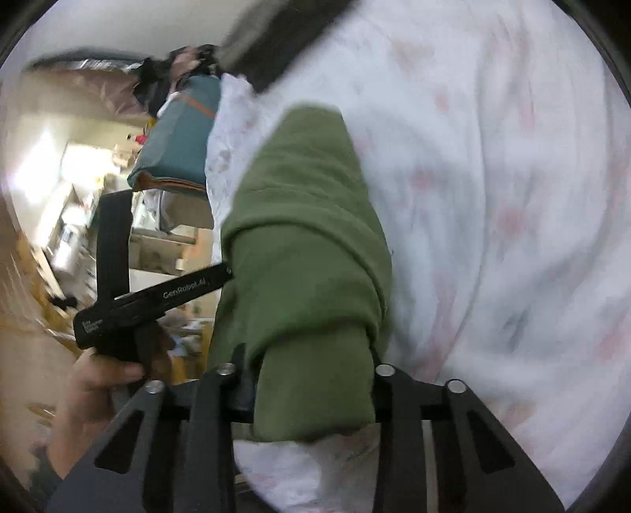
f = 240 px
does the spot at x=428, y=133 sit closer to the lens than the spot at x=135, y=205 does
Yes.
Need depth of the spot at x=172, y=140 from the camera. (in centimetres)
Roughly 51.8 centimetres.
Which has more distance from the camera: the spot at x=391, y=195 or the spot at x=191, y=255?
The spot at x=191, y=255.
Am I right that the spot at x=109, y=271 is closer to the camera than the spot at x=189, y=326, or not?
Yes.
Find the distance between the spot at x=189, y=326 and the spot at x=172, y=140. (in centimetres)
Roughly 119.7 centimetres.
Can you measure the spot at x=428, y=133 to the spot at x=191, y=255, in centimetres?
Roughly 270.2 centimetres.
